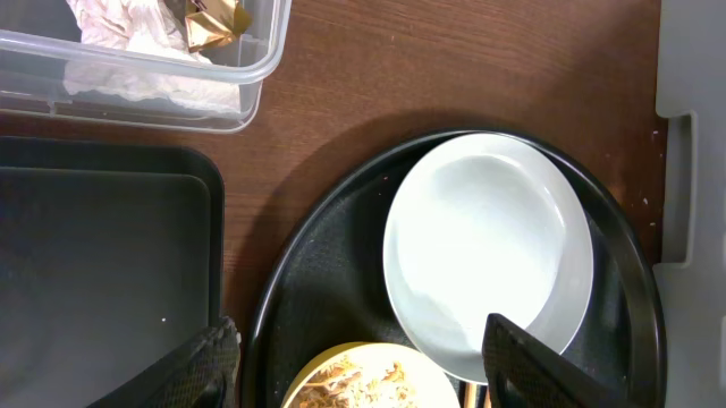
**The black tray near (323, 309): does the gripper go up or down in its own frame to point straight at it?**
down

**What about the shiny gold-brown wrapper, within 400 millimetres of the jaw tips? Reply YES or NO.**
YES

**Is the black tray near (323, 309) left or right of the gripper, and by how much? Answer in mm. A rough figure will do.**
28 millimetres left

